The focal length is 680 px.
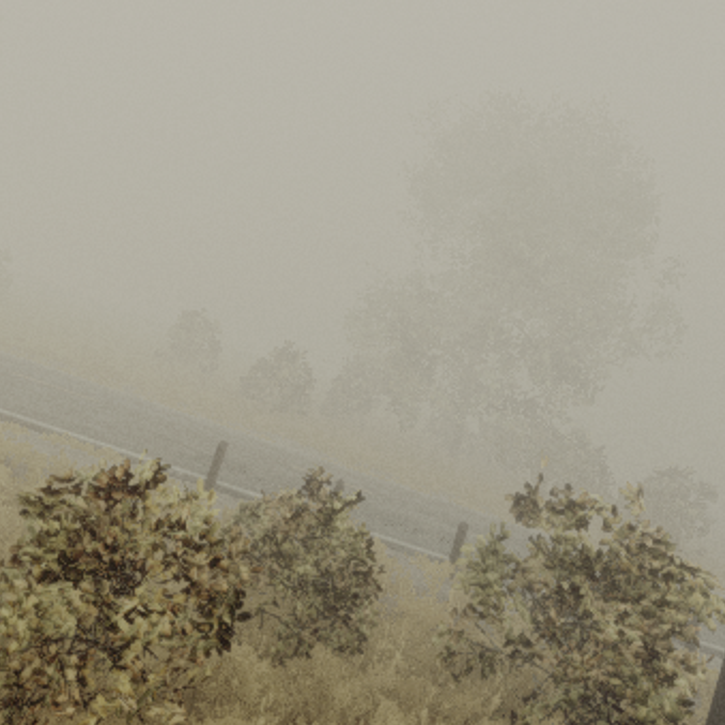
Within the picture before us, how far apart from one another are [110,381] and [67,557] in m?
18.4

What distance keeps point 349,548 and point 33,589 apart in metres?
4.46

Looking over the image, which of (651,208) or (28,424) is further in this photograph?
(651,208)

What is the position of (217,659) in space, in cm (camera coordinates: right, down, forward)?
(-154, 297, 762)

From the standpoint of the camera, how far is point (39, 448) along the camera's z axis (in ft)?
41.2

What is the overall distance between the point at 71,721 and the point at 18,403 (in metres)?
10.9

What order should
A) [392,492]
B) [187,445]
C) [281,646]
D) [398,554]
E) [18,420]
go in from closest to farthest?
[281,646] → [18,420] → [398,554] → [187,445] → [392,492]

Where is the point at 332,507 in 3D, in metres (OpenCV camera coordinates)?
(-0.37, 1.53, 7.99)

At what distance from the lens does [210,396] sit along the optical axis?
23970mm

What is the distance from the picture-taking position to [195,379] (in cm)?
3085

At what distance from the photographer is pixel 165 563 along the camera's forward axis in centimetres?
558

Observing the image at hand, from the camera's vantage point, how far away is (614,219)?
30.6 m

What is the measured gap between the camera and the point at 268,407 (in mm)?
30438

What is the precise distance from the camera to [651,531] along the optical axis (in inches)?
323

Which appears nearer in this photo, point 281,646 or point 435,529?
point 281,646

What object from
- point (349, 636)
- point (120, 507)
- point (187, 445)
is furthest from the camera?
point (187, 445)

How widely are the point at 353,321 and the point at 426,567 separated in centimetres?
2334

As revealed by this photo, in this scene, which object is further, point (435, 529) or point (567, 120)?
point (567, 120)

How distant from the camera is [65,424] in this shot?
14.1m

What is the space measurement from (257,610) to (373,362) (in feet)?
93.6

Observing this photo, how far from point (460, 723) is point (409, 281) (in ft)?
101

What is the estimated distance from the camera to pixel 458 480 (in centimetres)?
2802
